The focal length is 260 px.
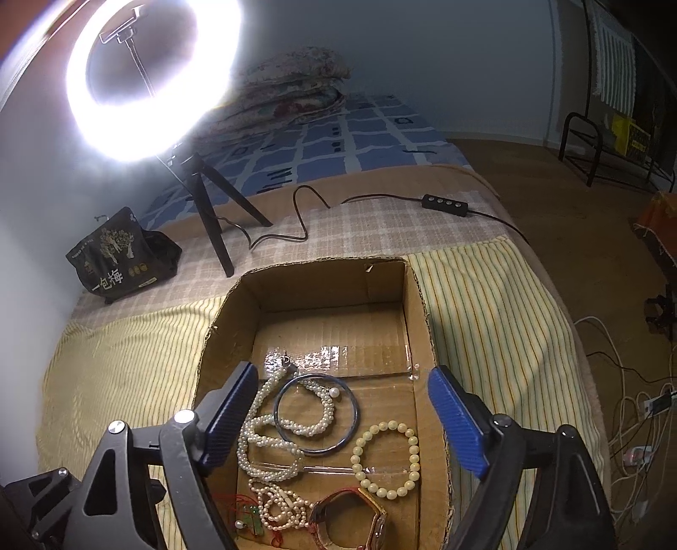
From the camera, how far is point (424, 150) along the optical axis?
0.535 m

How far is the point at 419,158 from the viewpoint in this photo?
1.655ft

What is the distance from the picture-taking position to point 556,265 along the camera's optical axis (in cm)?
64.8

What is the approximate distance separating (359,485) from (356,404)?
72 millimetres

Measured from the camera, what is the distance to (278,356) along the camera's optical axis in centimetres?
24.5

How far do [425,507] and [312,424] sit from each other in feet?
0.388

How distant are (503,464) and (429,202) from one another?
367 millimetres

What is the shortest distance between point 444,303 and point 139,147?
0.425 metres

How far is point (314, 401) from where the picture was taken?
0.216m

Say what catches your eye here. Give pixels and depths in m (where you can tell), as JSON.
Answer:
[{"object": "bangle", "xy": [316, 414]}, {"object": "cardboard box", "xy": [418, 321], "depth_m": 0.198}]

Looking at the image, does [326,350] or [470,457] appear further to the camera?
[326,350]

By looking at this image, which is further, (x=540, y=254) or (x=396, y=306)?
(x=540, y=254)

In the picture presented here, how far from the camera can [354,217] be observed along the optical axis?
1.230 feet

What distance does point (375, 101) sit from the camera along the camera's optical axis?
100.4 cm

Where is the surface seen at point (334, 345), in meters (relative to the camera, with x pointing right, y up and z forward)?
(-0.006, -0.049, 0.244)

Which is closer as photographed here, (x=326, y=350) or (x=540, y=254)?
(x=326, y=350)

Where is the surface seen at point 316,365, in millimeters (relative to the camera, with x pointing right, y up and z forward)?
(-22, -66, 234)

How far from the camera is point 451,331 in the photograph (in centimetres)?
23.2
